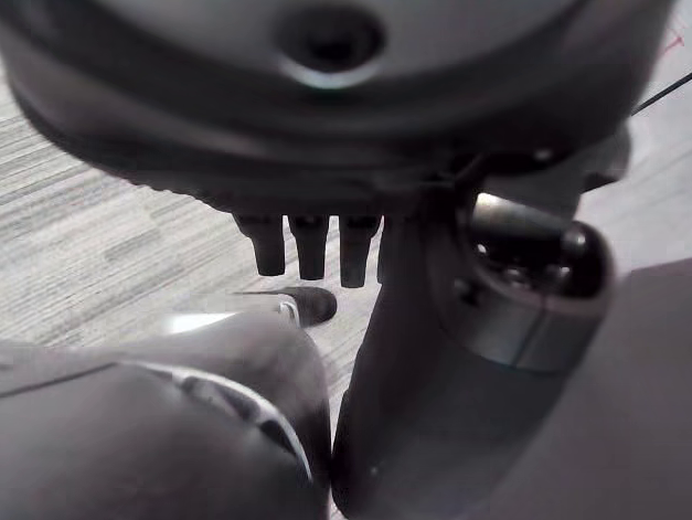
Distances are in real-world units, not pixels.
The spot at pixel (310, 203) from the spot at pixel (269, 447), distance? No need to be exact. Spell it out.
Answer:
Seven centimetres
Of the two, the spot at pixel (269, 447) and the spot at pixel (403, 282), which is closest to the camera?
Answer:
The spot at pixel (403, 282)
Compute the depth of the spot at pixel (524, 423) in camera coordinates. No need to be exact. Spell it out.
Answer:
Six centimetres
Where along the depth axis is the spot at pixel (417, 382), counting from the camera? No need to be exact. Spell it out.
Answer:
Seven centimetres
